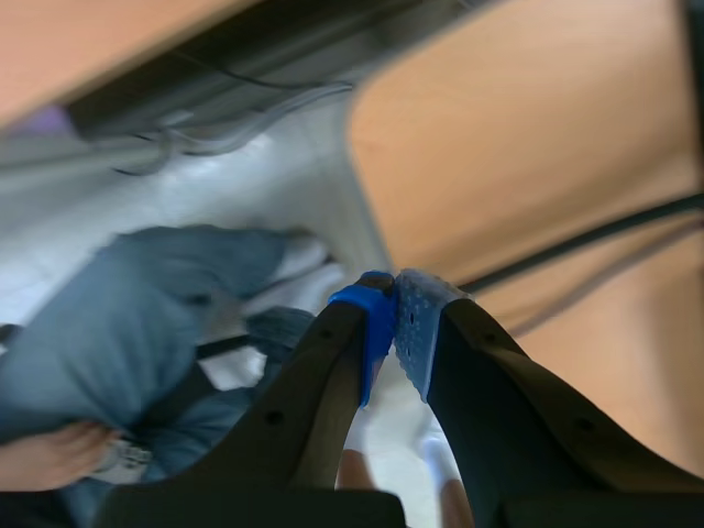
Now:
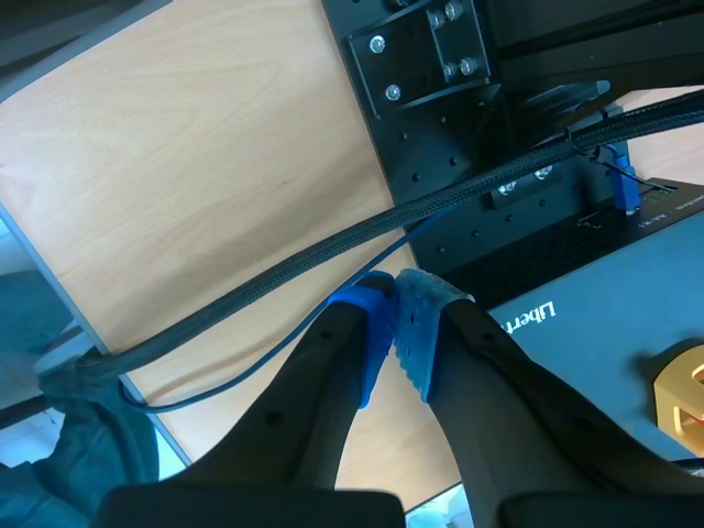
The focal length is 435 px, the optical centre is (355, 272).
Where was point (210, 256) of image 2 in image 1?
[507, 220]
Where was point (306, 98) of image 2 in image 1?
[634, 72]
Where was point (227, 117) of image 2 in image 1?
[552, 91]
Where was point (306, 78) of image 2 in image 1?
[639, 52]
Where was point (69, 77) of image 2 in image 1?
[426, 56]
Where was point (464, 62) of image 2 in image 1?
out of view
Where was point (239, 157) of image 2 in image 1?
[555, 129]
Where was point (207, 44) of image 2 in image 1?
[550, 22]
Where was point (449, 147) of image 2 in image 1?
out of view
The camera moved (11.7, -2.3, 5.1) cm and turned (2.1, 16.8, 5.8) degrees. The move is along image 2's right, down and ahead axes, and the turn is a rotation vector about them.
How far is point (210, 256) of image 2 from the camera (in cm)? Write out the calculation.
Match in image 1: (507, 220)
Lens distortion: small
Corrected for the turn = (507, 220) rotated by (-2.1, -16.8, -5.8) degrees = (369, 231)
Disparity in x = 369 - 210 = 159 px
Pixels from centre = 369 - 355 = 14 px
Depth = (focal length · move right - pixels from centre · move ahead) / disparity = (435 · 11.7 - 14 · 5.1) / 159 = (5089.5 - 71.4) / 159 = 5018.1 / 159 = 31.6 cm
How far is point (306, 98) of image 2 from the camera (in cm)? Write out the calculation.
Match in image 1: (634, 72)
Lens distortion: small
Corrected for the turn = (634, 72) rotated by (-2.1, -16.8, -5.8) degrees = (459, 96)
Disparity in x = 459 - 306 = 153 px
Pixels from centre = 459 - 355 = 104 px
Depth = (focal length · move right - pixels from centre · move ahead) / disparity = (435 · 11.7 - 104 · 5.1) / 153 = (5089.5 - 530.4) / 153 = 4559.1 / 153 = 29.8 cm
